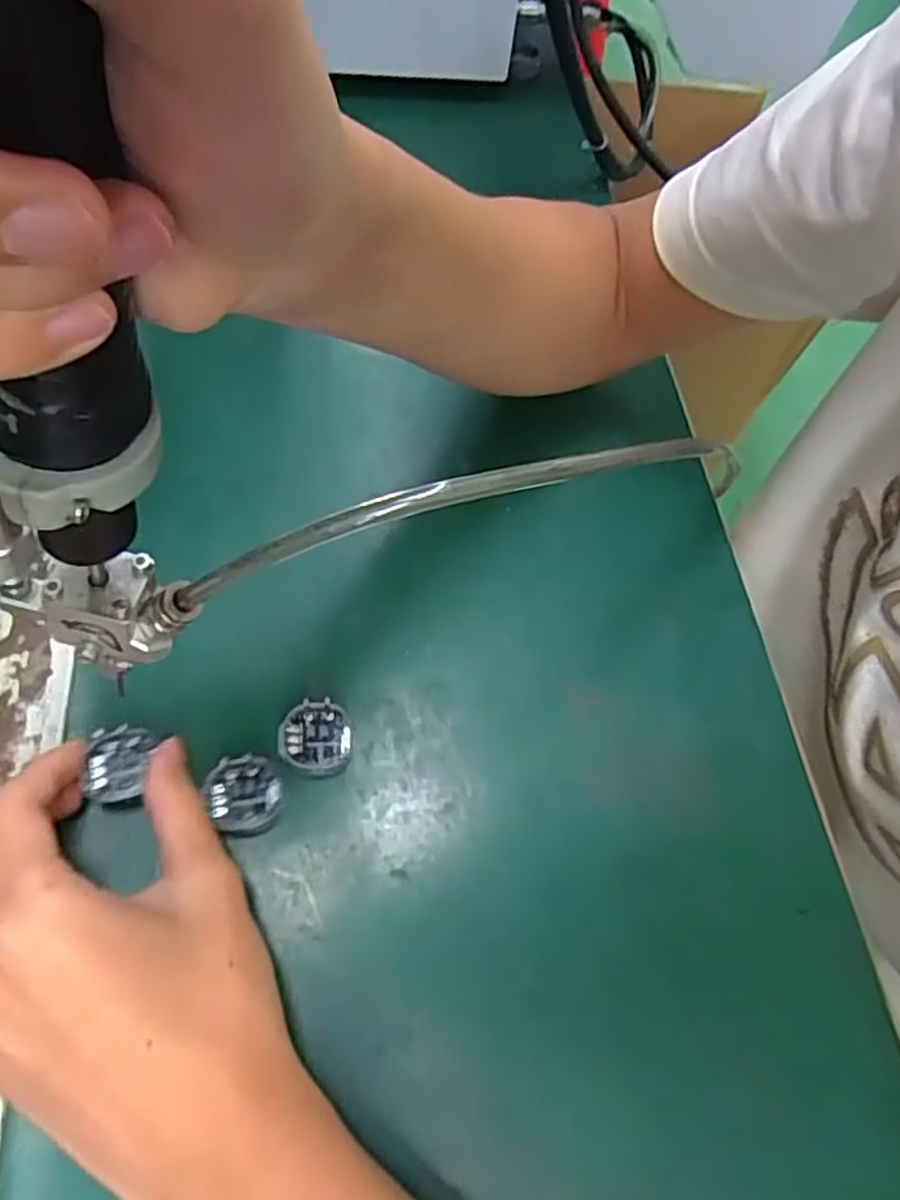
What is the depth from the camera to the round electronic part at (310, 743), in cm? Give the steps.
Edges: (315, 700), (315, 778)
Real size across the line of sight ~ 3.0 cm
Apparent size = 778 - 700 = 78 px
Focal length ~ 780 px
Depth = focal length * real size / apparent size = 780 * 3.0 / 78 = 30.0 cm
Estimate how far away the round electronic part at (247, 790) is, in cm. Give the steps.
Edges: (243, 754), (243, 838)
Real size across the line of sight ~ 3.2 cm
Apparent size = 838 - 754 = 84 px
Depth = focal length * real size / apparent size = 780 * 3.2 / 84 = 29.7 cm
